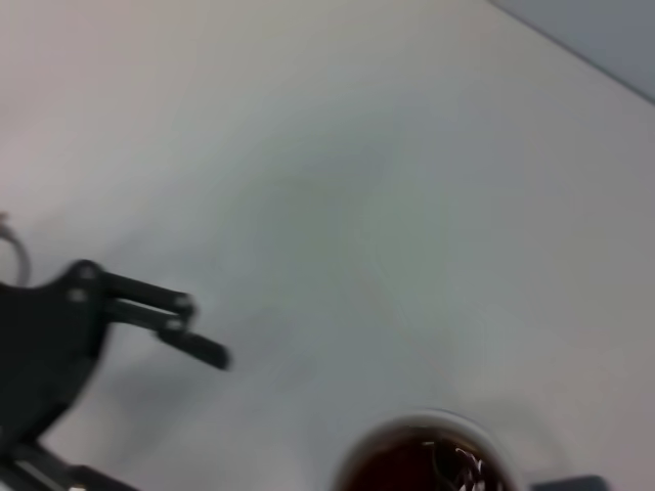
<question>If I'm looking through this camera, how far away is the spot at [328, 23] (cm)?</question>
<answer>That's 47.3 cm.</answer>
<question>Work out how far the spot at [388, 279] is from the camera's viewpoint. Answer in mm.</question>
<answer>Its depth is about 368 mm.</answer>
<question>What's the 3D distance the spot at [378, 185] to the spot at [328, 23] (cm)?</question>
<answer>Best guess: 15.3 cm.</answer>
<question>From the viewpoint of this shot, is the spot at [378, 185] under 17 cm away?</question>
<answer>Nope.</answer>
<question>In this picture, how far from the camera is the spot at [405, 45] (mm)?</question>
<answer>450 mm, roughly.</answer>
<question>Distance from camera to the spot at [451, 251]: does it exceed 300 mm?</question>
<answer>Yep.</answer>
